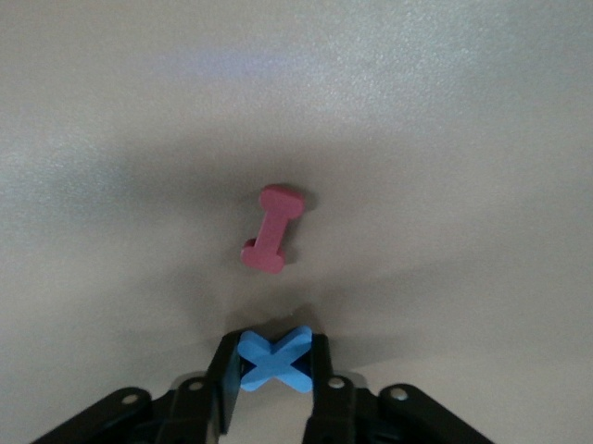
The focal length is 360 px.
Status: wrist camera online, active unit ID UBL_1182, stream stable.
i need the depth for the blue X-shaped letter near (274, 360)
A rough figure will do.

15 cm

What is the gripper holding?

It is holding a blue X-shaped piece.

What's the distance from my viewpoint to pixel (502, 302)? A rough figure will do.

14 cm

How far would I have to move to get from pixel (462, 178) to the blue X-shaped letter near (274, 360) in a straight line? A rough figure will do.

10 cm

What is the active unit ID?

The active unit ID is UBL_1182.

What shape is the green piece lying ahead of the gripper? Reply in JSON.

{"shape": "I-shaped", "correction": "The piece is pink, not green."}

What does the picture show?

A black gripper with a blue X-shaped piece between its fingers, above a plain greyish surface where a pink I-shaped piece lies.

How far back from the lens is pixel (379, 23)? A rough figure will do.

12 cm

